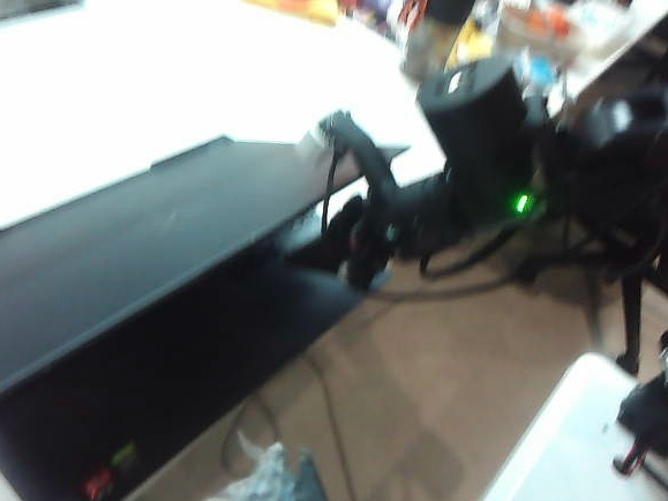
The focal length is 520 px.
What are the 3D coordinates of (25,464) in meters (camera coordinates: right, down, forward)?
(-0.203, 0.141, 0.347)

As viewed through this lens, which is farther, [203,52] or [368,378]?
[368,378]

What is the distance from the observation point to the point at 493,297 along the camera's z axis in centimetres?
161.0

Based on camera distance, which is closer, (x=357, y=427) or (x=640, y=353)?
(x=357, y=427)

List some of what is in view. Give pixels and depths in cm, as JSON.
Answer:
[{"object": "laptop", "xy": [193, 364], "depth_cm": 42.1}]

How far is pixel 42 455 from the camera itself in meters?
0.35

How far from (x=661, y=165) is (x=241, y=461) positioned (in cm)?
104.3

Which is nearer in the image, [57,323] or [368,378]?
[57,323]

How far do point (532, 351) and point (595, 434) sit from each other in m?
1.08

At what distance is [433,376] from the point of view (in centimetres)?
137.6

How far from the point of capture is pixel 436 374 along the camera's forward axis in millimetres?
1383

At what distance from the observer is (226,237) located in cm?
51.0

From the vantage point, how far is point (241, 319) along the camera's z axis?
0.46 metres

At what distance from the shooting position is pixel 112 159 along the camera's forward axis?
22.25 inches

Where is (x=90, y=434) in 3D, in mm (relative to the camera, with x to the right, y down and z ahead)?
(-171, 129, 369)

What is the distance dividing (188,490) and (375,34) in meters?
0.95

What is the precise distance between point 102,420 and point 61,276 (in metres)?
0.13

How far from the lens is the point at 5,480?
352 mm
